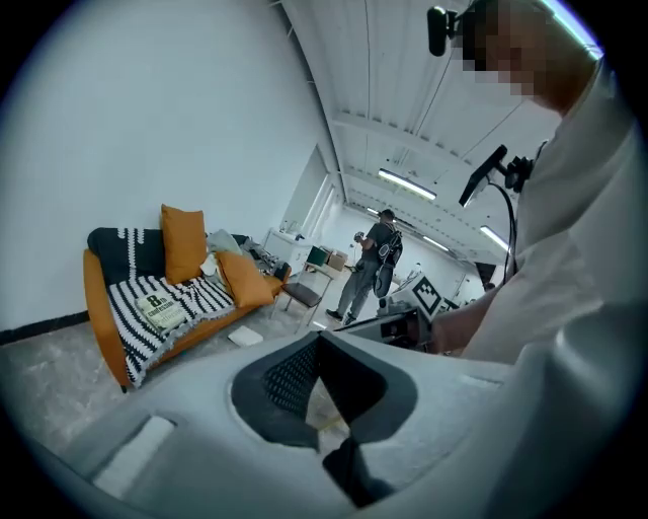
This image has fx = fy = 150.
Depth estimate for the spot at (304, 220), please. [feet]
11.0 ft
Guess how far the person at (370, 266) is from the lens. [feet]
6.1 ft
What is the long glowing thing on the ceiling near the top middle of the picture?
It is a tube-style ceiling light.
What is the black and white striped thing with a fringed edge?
A throw blanket
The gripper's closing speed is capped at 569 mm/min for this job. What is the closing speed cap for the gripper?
The closing speed is capped at 569 mm/min.
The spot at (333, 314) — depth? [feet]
6.8 ft
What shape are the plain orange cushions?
They are roughly square.
